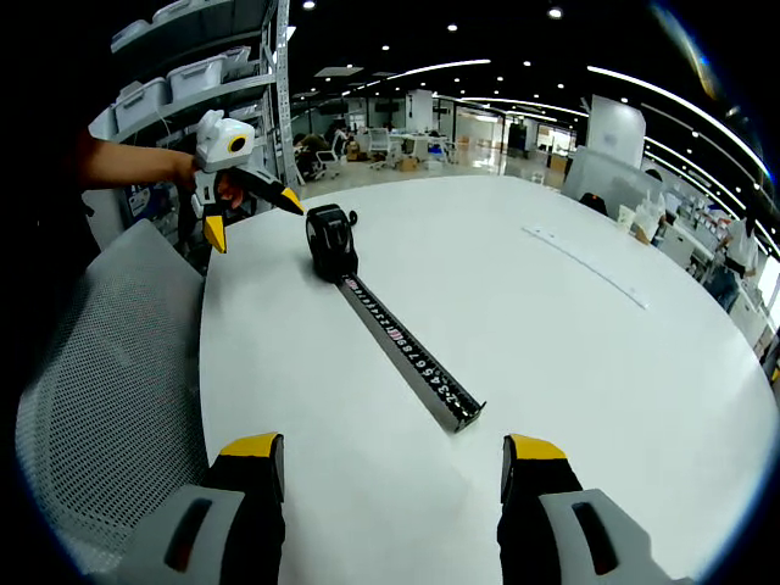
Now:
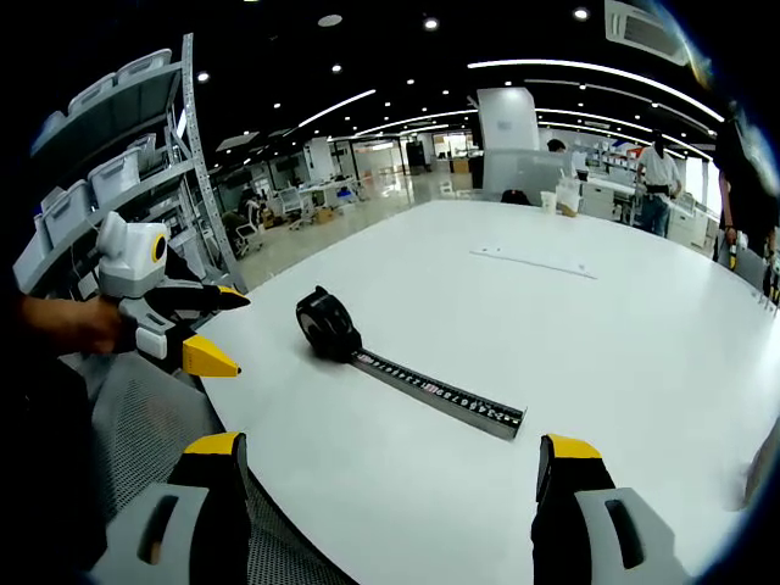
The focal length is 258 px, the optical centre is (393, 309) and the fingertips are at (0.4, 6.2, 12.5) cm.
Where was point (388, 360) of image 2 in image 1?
[371, 292]
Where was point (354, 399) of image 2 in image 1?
[321, 317]
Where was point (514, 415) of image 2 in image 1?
[468, 405]
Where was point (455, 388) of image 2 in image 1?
[419, 344]
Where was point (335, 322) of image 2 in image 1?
[332, 234]
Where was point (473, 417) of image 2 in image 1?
[421, 386]
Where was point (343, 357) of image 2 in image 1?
[331, 276]
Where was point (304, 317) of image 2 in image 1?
[309, 225]
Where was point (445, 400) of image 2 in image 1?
[402, 353]
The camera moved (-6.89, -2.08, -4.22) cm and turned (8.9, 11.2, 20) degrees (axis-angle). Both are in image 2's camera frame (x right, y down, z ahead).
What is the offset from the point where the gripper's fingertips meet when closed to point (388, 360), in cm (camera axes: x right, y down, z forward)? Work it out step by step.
Same point in image 1: (371, 292)
Lens distortion: small
With the camera's turn undone = (371, 292) rotated by (-8.9, -11.2, -20) degrees = (322, 350)
Parallax in x = 322 - 388 = -66 px
Pixels from centre = 322 - 393 = -71 px
Depth = (focal length × move right - pixels from centre × move ahead) / parallax = (258 × (-6.89) - (-71) × (-4.22)) / (-66) = (-1777.62 - 299.62) / (-66) = -2077.24 / (-66) = 31.5 cm
Right of the camera = (x - centre x) × depth / focal length = (388 - 393) × 31.5 / 258 = -0.6 cm
Down from the camera = (y - centre y) × depth / focal length = (360 - 309) × 31.5 / 258 = 6.2 cm
Offset = (right, down, depth) - fingertips = (-0.6, 6.2, 31.5) - (0.4, 6.2, 12.5) = (-1.0, 0.0, 19.0) cm
Would the fingertips close on that exact spot? no
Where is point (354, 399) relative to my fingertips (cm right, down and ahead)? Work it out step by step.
Same point in image 1: (321, 317)
Lens distortion: small
With the camera's turn undone = (321, 317) rotated by (-8.9, -11.2, -20) degrees = (276, 395)
Parallax in x = 276 - 354 = -78 px
Pixels from centre = 276 - 393 = -117 px
Depth = (focal length × move right - pixels from centre × move ahead) / parallax = (258 × (-6.89) - (-117) × (-4.22)) / (-78) = (-1777.62 - 493.74) / (-78) = -2271.36 / (-78) = 29.1 cm
Right of the camera ≈ -4.7 cm
Down from the camera ≈ 10.6 cm
Offset = (right, down, depth) - fingertips = (-4.7, 10.6, 29.1) - (0.4, 6.2, 12.5) = (-5.1, 4.4, 16.6) cm
Would the fingertips close on that exact spot? no
